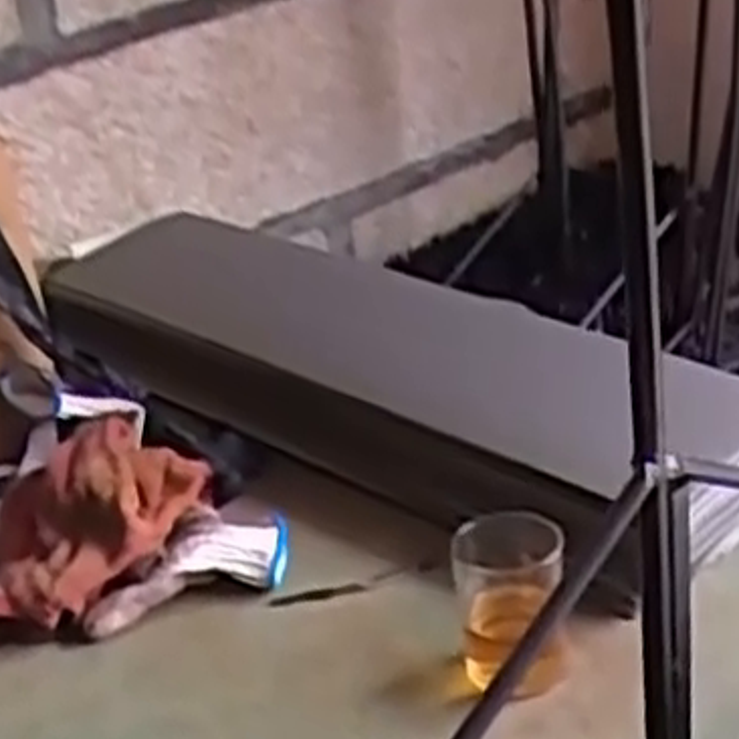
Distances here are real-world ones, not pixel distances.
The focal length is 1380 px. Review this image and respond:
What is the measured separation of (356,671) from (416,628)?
0.046 metres

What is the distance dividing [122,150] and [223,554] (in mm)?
733

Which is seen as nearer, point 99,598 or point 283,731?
point 283,731

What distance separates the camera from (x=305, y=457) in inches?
38.56

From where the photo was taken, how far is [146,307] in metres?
1.057

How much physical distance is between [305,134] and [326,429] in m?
0.662

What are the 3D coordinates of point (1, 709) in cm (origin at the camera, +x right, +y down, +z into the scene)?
(-20.9, 19.2, 75.9)

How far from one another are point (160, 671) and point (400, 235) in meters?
1.057

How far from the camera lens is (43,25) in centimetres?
136.8

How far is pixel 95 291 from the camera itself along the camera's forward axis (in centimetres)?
108.4

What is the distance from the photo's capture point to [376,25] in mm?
1645

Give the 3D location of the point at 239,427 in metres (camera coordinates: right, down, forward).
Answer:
(-0.097, 0.044, 1.025)

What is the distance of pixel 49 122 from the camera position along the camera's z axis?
1353 mm

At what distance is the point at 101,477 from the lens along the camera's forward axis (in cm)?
87.2

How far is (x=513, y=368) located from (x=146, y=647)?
343 mm

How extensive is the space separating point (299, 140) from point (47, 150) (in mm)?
287

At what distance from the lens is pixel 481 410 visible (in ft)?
3.347

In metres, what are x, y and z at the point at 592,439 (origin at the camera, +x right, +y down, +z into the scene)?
(0.159, 0.051, 0.987)

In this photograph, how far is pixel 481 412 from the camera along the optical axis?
3.351ft
